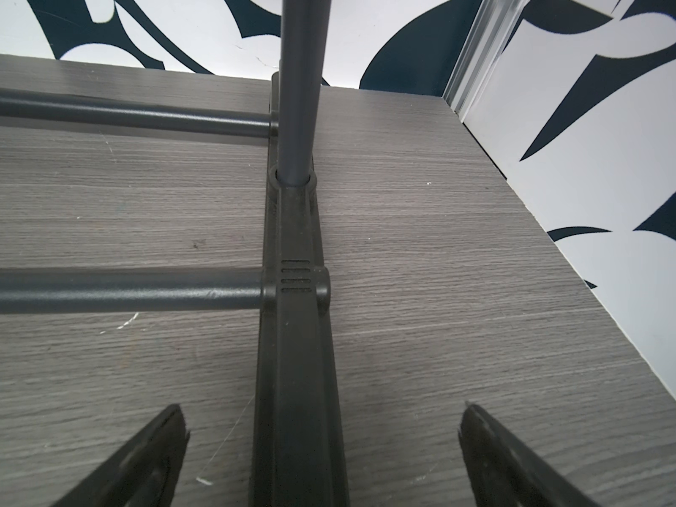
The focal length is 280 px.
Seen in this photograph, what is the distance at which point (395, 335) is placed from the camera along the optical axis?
6.95 inches

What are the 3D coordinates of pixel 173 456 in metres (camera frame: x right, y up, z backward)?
(-0.043, -0.049, -0.071)

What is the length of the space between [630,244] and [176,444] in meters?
0.371

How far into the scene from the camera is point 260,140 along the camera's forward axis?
0.278 meters

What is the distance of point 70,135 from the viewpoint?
236 mm

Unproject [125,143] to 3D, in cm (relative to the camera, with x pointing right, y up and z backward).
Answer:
(-18.5, 8.9, -24.2)

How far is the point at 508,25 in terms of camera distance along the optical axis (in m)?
0.376

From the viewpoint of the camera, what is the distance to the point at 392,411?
0.149 meters

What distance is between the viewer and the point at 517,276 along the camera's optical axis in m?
0.227

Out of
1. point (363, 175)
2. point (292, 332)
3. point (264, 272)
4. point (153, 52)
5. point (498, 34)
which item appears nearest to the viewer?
point (292, 332)

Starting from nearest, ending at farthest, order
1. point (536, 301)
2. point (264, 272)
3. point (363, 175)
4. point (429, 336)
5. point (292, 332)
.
point (292, 332) → point (264, 272) → point (429, 336) → point (536, 301) → point (363, 175)

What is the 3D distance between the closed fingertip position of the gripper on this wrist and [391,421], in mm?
66

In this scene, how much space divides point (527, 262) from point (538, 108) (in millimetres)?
218

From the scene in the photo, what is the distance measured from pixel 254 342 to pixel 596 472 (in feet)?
0.624

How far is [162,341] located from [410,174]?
0.814ft

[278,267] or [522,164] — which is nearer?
[278,267]

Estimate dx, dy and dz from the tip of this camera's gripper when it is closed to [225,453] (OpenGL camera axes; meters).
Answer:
(-0.048, -0.033, -0.031)

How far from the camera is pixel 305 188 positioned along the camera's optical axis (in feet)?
0.608

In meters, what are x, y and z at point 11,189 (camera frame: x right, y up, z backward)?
(-0.231, 0.042, -0.193)

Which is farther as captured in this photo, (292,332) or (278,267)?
(278,267)

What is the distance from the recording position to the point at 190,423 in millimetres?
129

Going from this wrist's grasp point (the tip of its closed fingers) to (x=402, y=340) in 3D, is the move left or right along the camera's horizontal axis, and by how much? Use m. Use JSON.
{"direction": "right", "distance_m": 0.042}

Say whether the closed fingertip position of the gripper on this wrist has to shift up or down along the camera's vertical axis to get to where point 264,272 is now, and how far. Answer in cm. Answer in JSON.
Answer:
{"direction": "up", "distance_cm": 4.2}

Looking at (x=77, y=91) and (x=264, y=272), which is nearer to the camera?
(x=264, y=272)

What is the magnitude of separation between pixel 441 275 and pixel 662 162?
0.216 metres

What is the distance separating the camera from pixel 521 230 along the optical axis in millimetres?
263

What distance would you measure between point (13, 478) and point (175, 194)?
0.543 feet
